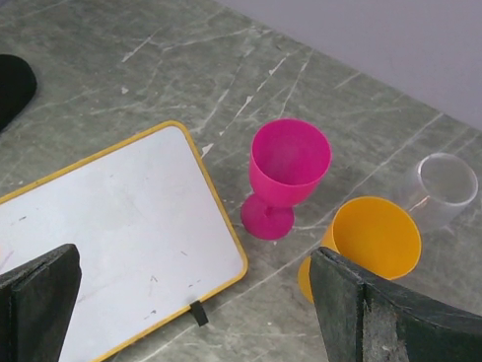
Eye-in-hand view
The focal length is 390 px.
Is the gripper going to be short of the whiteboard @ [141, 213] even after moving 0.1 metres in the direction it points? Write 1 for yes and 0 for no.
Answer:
1
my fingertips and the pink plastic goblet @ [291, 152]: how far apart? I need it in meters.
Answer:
0.323 metres
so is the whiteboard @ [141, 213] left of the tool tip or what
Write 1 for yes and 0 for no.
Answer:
1
